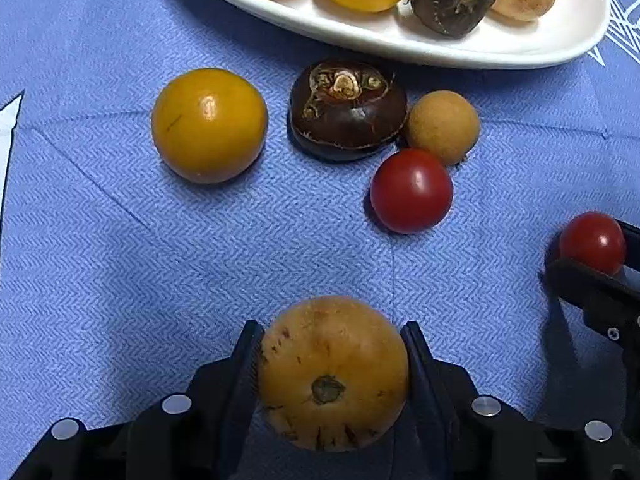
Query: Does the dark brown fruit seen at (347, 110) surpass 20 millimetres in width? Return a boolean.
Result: true
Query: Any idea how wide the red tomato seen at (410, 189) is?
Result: 27 millimetres
